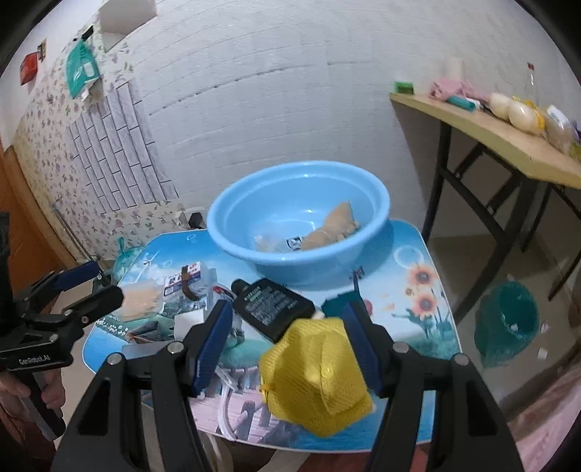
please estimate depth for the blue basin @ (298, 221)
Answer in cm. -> 40.8
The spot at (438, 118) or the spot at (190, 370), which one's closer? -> spot at (190, 370)
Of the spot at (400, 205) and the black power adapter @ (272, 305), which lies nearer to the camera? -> black power adapter @ (272, 305)
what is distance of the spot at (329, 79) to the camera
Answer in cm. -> 55.3
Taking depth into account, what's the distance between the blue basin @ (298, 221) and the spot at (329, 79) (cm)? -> 51.3
